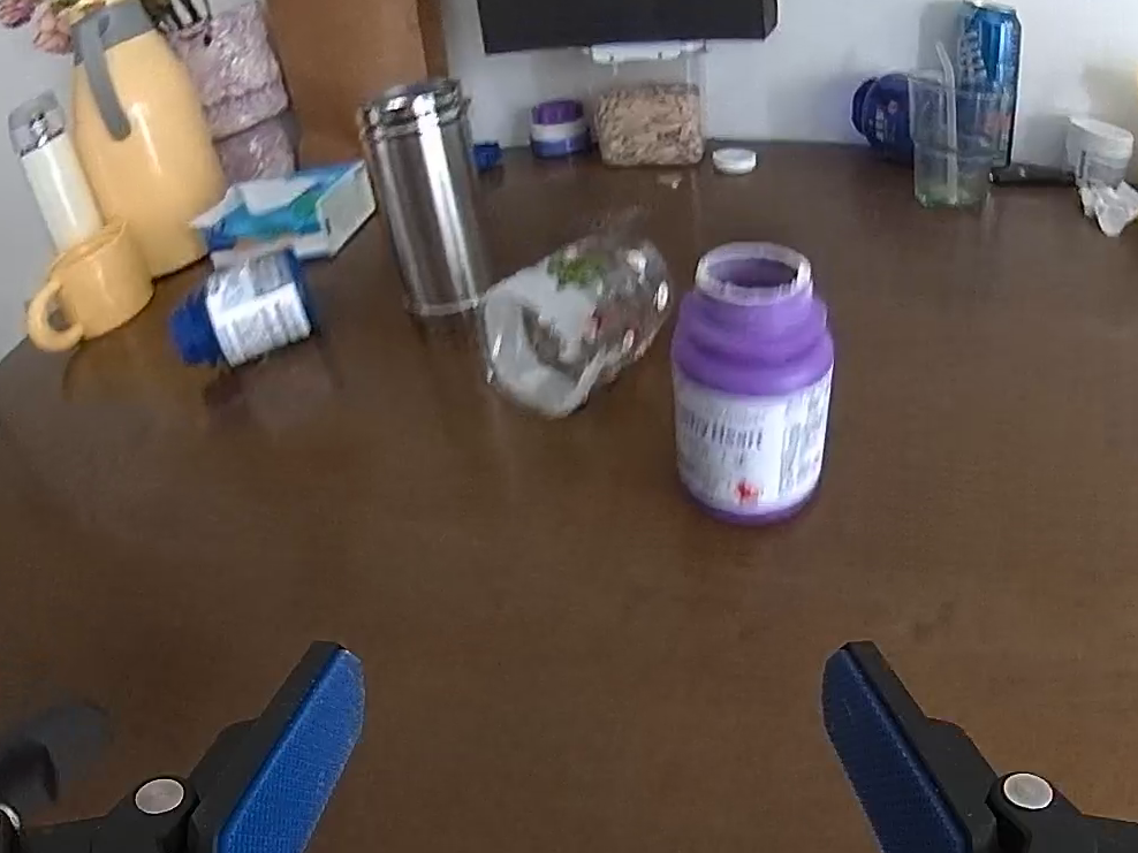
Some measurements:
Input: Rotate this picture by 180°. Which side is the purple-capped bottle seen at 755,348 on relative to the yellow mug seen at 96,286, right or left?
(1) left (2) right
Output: (1)
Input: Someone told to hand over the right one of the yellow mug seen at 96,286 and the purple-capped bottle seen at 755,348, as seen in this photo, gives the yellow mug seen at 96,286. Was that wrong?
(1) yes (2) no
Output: (1)
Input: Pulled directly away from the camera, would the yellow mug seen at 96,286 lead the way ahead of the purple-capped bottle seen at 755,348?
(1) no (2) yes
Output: (2)
